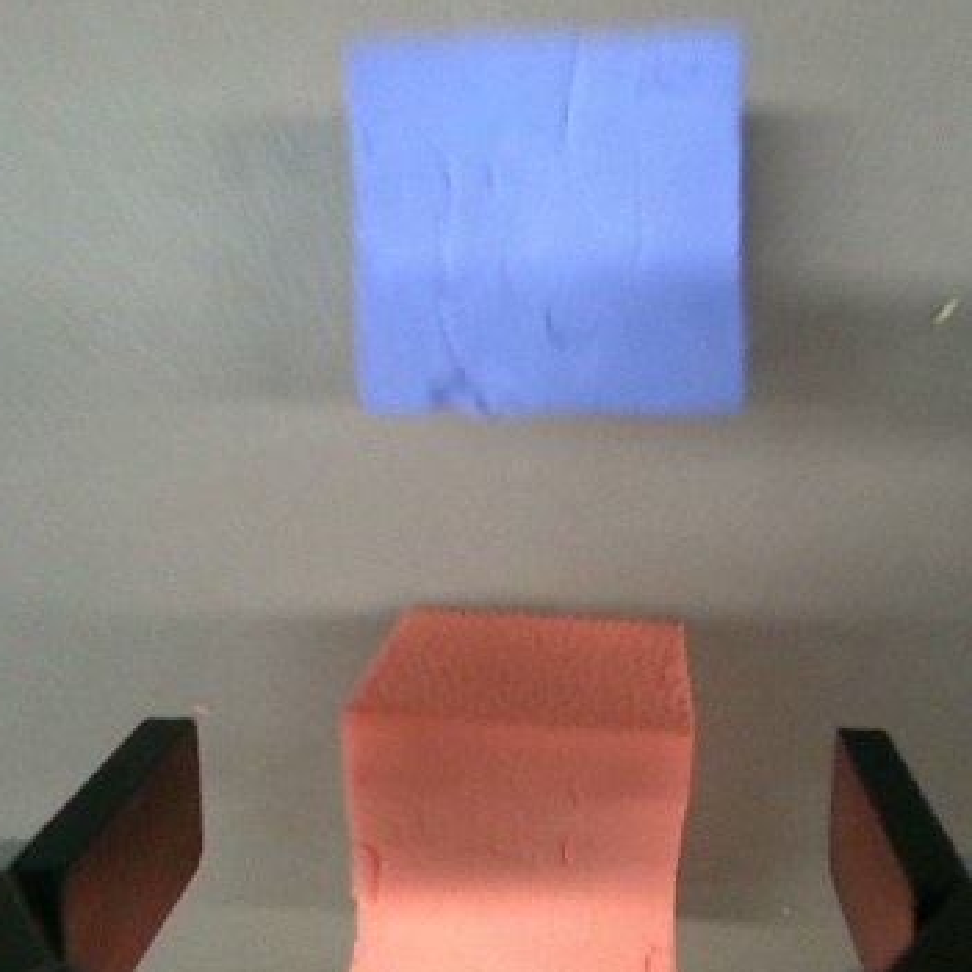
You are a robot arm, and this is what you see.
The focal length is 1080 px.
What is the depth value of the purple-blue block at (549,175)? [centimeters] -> 16.6 centimeters from the camera.
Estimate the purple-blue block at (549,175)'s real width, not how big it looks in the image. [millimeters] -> It's about 60 millimeters across.
